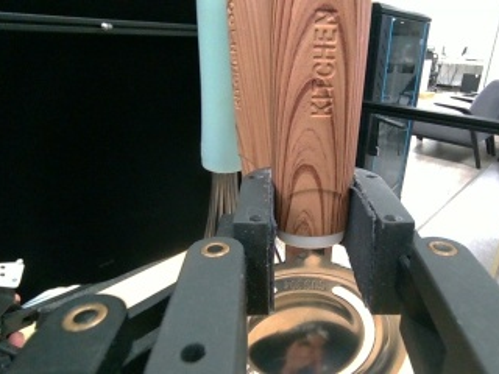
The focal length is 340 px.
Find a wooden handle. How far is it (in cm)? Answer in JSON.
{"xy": [320, 27], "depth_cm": 7.9}
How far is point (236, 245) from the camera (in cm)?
7.3
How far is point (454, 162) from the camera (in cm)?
304.3
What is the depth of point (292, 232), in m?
0.097
